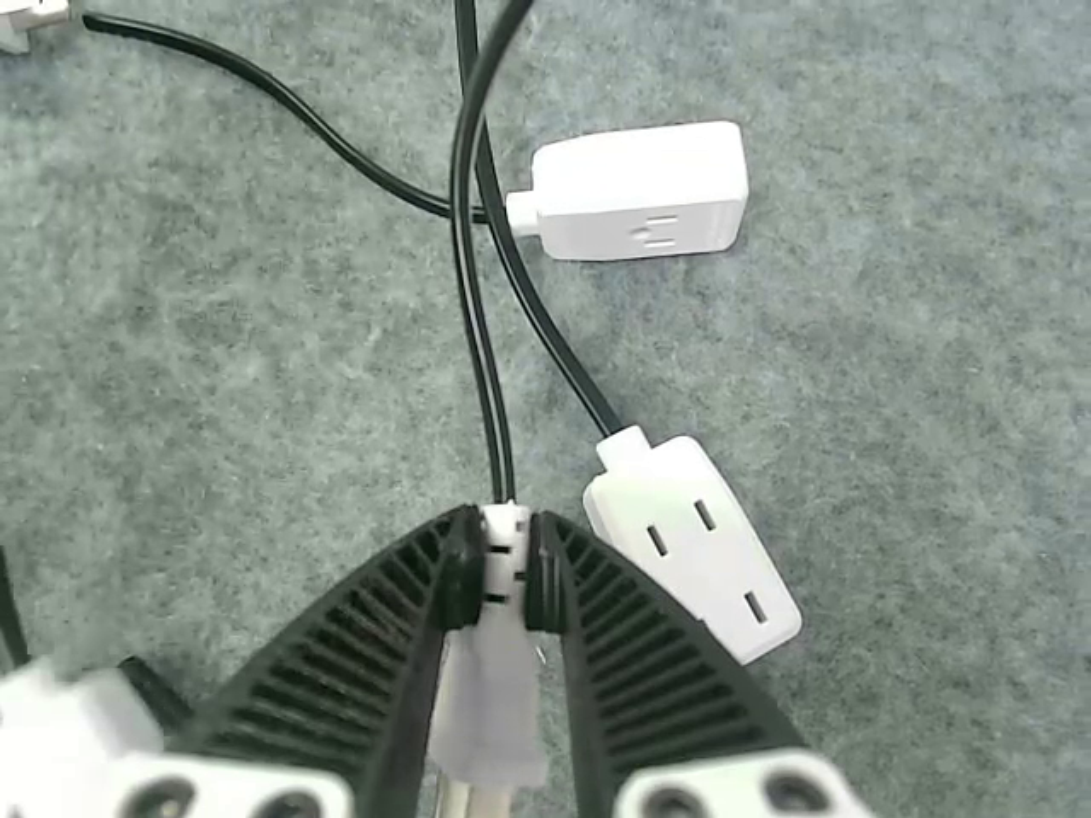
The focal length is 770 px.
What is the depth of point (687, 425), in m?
0.194
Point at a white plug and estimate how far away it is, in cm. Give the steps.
Location: (660, 503)
Endpoints: (612, 437), (761, 653)
Span in the image = √((761 - 612)² + (653 - 437)²) = 262 px
Physical span ≈ 5.6 cm
Depth = focal length · physical span / span in the image = 770 · 5.6 / 262 = 16.5 cm
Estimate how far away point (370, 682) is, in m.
0.090
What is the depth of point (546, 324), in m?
0.191
